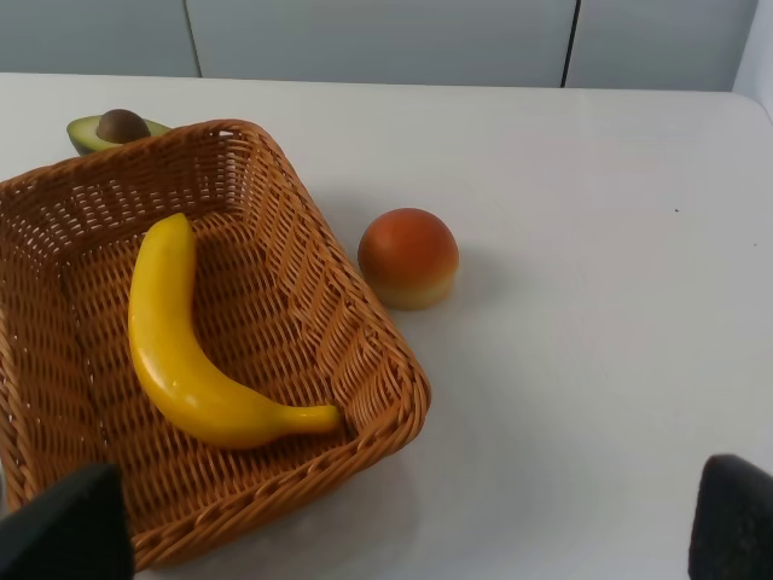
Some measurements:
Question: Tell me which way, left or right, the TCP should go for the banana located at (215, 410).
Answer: Left.

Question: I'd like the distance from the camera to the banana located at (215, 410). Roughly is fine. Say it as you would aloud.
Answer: Thirty-nine centimetres.

